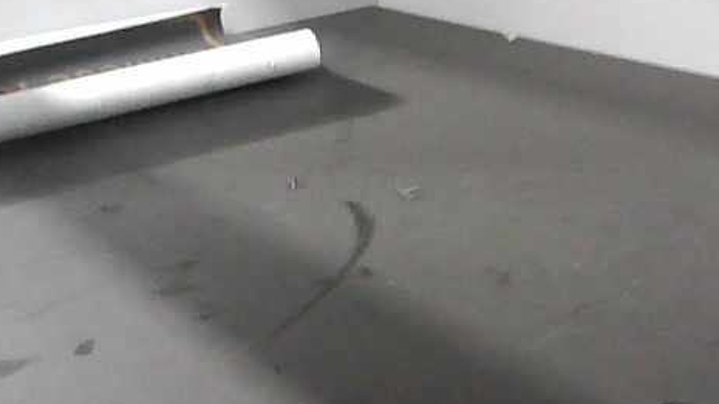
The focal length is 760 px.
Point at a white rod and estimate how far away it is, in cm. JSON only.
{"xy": [23, 113], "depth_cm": 60.4}
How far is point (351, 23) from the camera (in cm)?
96.5
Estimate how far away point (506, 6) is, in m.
0.901
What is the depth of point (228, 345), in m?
0.379
